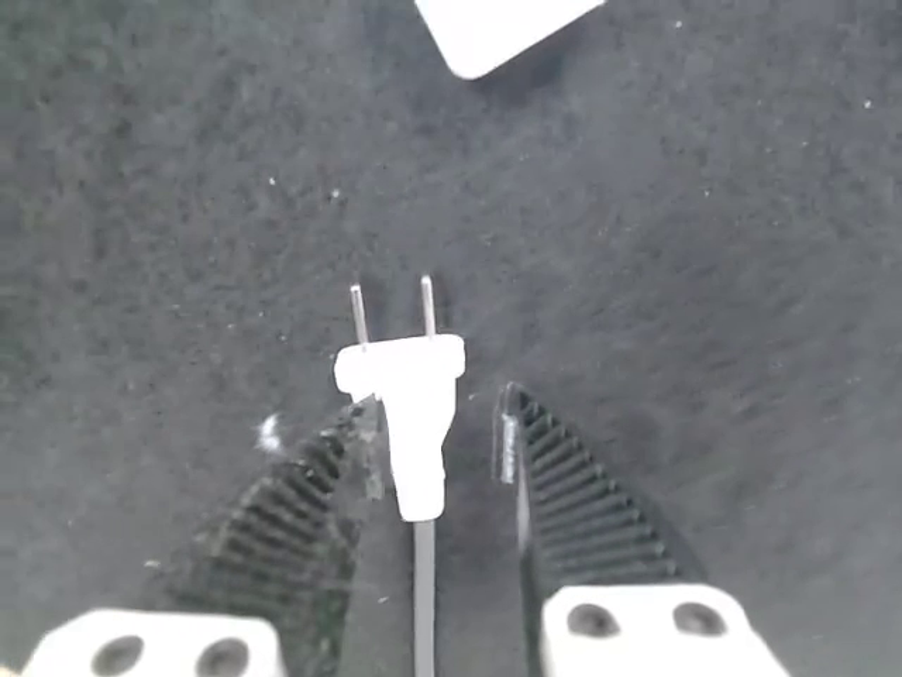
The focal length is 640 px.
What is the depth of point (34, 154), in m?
0.106
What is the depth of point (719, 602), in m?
0.079
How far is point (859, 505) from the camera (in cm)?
15.8
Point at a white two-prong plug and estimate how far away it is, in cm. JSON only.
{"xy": [412, 373], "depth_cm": 11.5}
